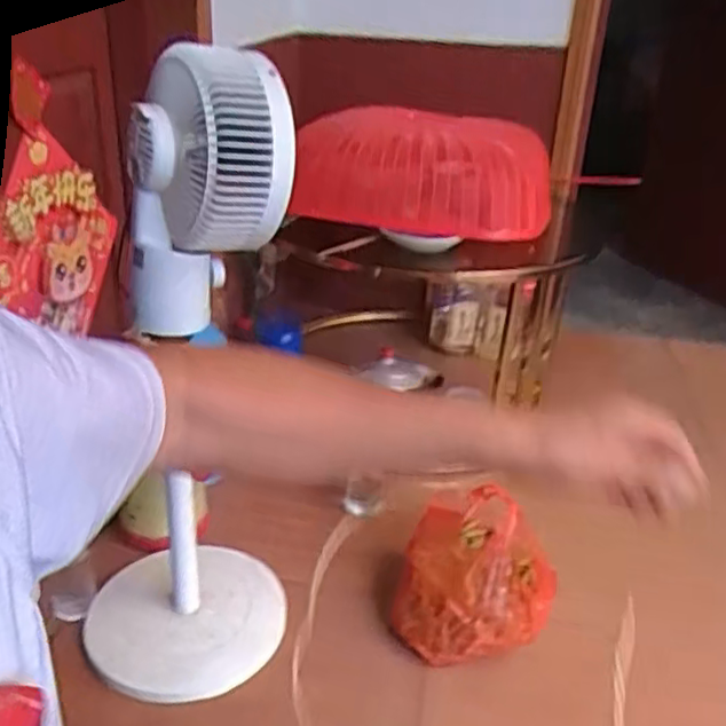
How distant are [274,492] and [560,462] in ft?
3.020

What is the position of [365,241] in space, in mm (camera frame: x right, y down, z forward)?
(5, -216, 1329)

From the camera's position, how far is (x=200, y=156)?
0.757 metres

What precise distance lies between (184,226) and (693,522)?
3.544 ft

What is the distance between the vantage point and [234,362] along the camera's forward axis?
1.618 ft

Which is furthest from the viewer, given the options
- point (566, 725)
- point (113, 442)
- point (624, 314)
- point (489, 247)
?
point (624, 314)

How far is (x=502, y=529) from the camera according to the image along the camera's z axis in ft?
3.719

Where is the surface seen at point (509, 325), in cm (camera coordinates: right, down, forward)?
(35.9, -9.1, 184.2)

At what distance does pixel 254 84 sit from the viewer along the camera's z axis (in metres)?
0.747

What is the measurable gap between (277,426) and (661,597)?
120.3cm

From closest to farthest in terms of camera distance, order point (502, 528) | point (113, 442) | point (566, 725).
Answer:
1. point (113, 442)
2. point (566, 725)
3. point (502, 528)

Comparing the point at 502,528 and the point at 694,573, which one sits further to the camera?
the point at 694,573

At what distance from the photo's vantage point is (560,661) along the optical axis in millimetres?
1123

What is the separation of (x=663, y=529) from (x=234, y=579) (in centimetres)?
78.7

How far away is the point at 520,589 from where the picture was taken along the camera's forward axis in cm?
108.5

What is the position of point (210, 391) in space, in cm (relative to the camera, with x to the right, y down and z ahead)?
(-9.7, 1.8, 47.5)

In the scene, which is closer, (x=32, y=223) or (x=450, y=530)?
(x=32, y=223)

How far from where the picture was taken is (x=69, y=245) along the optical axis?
3.797 ft

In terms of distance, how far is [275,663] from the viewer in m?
1.074

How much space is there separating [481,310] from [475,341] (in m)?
0.078

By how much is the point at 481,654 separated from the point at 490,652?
0.078 feet

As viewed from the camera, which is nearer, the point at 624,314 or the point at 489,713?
the point at 489,713

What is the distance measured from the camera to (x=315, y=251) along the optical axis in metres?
1.294
